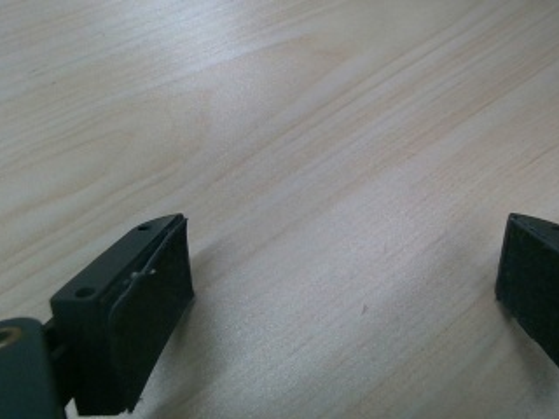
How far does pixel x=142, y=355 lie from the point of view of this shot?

approximately 7.1 centimeters

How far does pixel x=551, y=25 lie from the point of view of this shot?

approximately 14.9 centimeters

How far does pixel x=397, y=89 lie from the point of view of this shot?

approximately 13.8 centimeters

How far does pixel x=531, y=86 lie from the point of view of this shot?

approximately 13.5 centimeters

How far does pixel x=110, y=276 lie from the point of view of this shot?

approximately 6.6 centimeters

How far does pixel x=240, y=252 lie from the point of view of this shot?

approximately 11.3 centimeters

